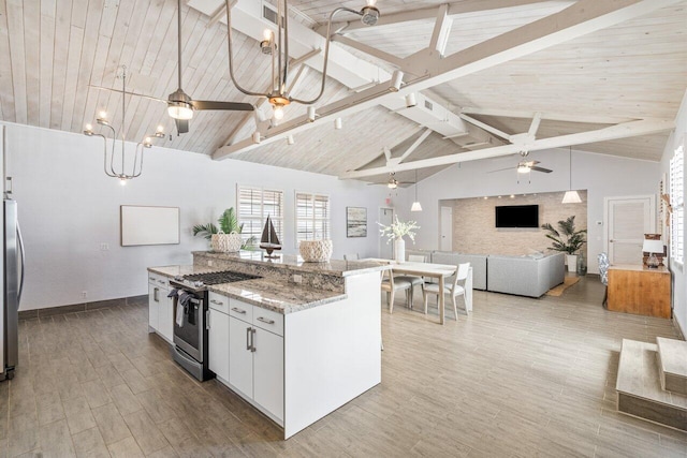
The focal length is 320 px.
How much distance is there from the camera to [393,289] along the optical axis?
490 centimetres

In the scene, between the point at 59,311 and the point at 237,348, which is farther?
the point at 59,311

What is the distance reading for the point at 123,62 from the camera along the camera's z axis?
4.02 meters

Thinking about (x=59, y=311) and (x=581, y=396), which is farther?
(x=59, y=311)

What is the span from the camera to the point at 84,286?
17.6 feet

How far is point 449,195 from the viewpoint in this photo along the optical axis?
1098cm

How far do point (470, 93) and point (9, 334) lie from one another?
22.1ft

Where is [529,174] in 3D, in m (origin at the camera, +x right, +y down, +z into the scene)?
(5.51, -1.62, 9.38)

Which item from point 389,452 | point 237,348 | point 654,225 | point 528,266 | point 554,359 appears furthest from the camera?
point 654,225

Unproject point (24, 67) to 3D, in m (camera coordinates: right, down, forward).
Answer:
(-3.92, -1.99, 3.89)

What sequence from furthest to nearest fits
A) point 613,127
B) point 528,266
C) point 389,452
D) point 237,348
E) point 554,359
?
point 528,266
point 613,127
point 554,359
point 237,348
point 389,452

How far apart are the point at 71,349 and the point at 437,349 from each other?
419cm

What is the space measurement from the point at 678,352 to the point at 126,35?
21.4 ft

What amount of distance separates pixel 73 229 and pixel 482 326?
6613mm

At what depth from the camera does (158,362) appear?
3.28 m

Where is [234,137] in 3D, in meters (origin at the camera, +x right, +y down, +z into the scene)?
(-2.15, -1.80, 6.26)

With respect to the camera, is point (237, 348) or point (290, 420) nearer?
point (290, 420)

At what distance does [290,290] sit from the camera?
106 inches

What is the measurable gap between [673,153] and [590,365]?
352 centimetres

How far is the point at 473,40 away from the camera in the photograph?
361cm

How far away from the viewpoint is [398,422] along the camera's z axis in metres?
2.29

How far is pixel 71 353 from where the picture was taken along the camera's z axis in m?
3.50

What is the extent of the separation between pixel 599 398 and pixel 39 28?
258 inches
